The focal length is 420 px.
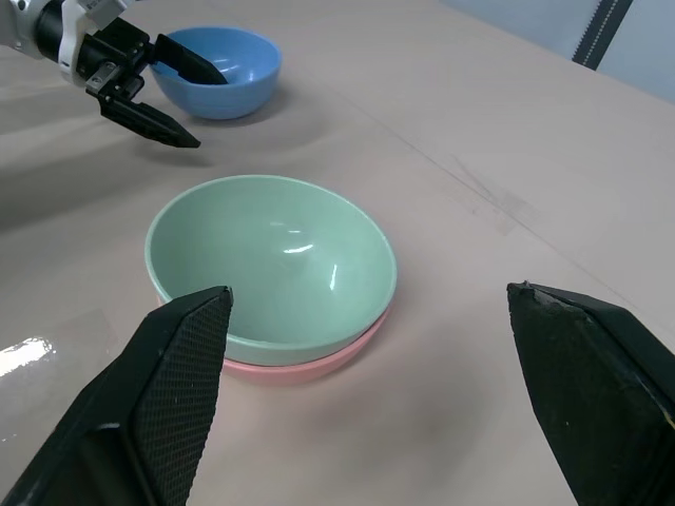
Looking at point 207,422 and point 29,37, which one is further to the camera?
point 29,37

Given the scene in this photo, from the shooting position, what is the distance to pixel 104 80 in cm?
31.5

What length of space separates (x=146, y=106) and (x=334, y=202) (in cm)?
18.0

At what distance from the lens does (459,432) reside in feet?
0.776

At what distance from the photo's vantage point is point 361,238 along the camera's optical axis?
0.270 meters

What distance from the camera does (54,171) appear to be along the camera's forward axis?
14.19 inches

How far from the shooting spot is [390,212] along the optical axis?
0.365 metres

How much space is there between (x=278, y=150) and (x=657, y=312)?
349mm

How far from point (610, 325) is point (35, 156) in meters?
0.445

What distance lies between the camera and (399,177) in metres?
0.400

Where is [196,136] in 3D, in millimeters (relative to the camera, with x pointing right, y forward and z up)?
(-131, 405, 113)

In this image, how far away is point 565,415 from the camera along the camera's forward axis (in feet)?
0.247

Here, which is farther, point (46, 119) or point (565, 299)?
point (46, 119)

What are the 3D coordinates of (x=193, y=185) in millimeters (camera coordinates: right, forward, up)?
(-119, 361, 59)

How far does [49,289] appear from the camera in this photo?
0.280 metres

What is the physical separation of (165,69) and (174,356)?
1.280 feet

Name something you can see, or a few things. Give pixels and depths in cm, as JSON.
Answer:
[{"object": "pink bowl", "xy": [317, 365], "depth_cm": 21.0}]

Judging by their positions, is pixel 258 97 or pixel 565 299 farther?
pixel 258 97
